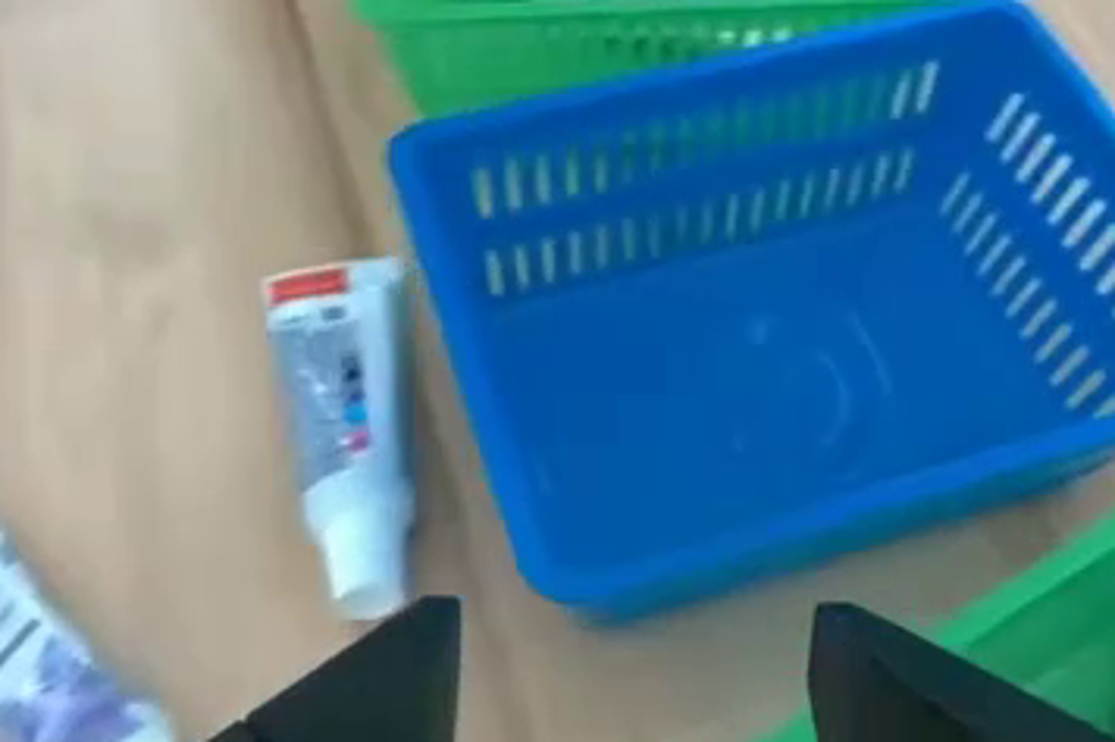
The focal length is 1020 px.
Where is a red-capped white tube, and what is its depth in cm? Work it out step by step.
Position in the image: (333, 430)
Edge pixels: (292, 445), (414, 435)
Span in pixels = √((414 − 292)² + (445 − 435)²) = 122 px
Real span ≈ 2.8 cm
Distance from the camera = focal length × real span / span in pixels = 1020 × 2.8 / 122 = 23.4 cm
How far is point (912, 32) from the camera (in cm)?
23.2
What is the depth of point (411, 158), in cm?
21.1
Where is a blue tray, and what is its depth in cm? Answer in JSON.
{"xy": [822, 333], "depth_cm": 25.8}
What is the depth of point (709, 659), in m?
0.220
